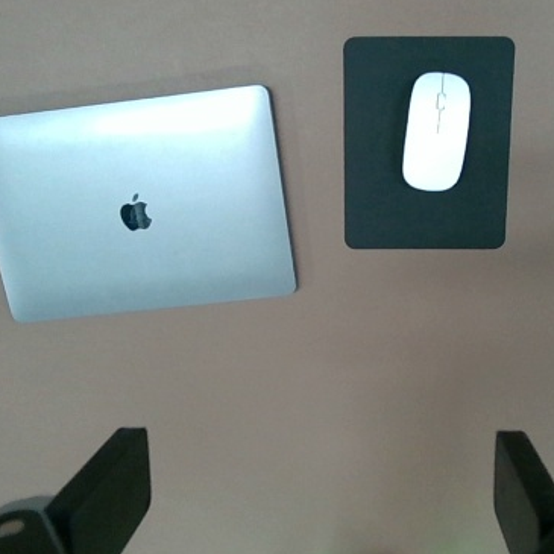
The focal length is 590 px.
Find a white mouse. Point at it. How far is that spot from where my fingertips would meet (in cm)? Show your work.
Where the fingertips would meet: pixel (321, 461), depth ≈ 16.4 cm
White mouse: pixel (436, 137), depth ≈ 55.9 cm
Forward = object depth − fingertip depth = 55.9 − 16.4 = 39.5 cm
Right of the fingertips ≈ 8.4 cm
Down from the fingertips ≈ -15.9 cm
Total distance = √(forward² + right² + down²) = √(39.5² + 8.4² + (-15.9)²) = 43.4 cm
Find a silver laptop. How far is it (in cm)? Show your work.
Location: (132, 205)
Edge pixels: (117, 103), (142, 308)
Apparent size = √((142 − 117)² + (308 − 103)²) = 207 px
Physical size ≈ 21.0 cm
Distance from the camera = focal length × physical size / apparent size = 590 × 21.0 / 207 = 59.9 cm
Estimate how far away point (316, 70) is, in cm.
57.0
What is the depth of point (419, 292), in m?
0.620
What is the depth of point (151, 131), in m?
0.573
